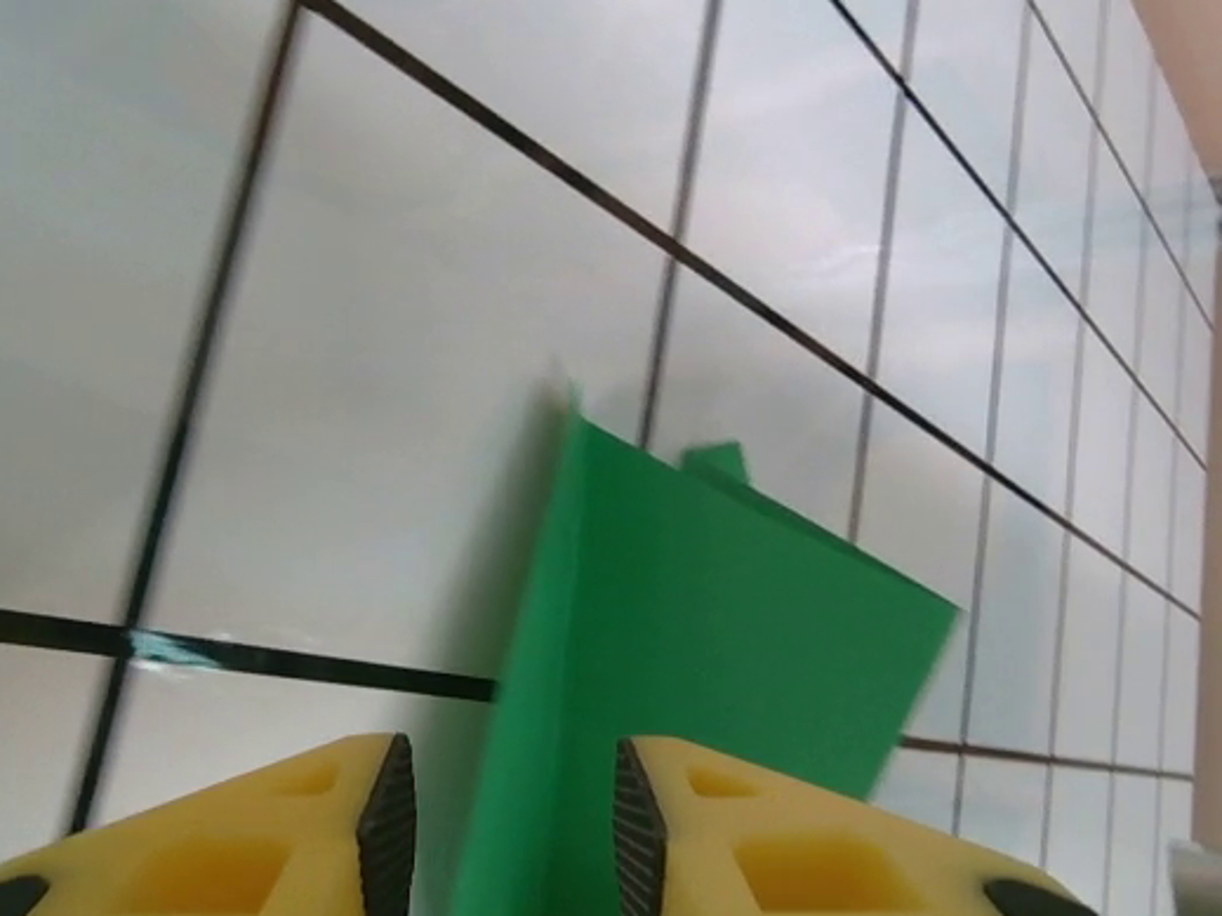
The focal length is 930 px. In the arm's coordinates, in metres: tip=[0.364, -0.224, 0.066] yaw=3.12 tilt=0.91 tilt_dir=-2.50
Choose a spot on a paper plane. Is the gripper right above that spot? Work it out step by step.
Paper plane: pixel (719, 622)
Going straight down, the gripper lands at: (231, 688)
Gap right in the picture ≈ 0.091 m
Gap up in the picture ≈ 0.002 m
Picture right, in the arm's axes = (cos(yaw), sin(yaw)) = (cos(3.12), sin(3.12)) = (-1.000, 0.022)
Picture up, in the arm's axes = (-sin(yaw), cos(yaw)) = (-0.022, -1.000)
Move = gap right × picture right + gap up × picture up = 0.091 × (-1.000, 0.022) + 0.002 × (-0.022, -1.000) = (-0.091, 0.000) m
New position = tip + move = (0.364, -0.224) + (-0.091, 0.000) = (0.273, -0.224) m
Distance to move = √((-0.091)² + 0.000²) = 0.091 m
Lined up (within 0.02 m)? 0.091 ≥ 0.02, so no
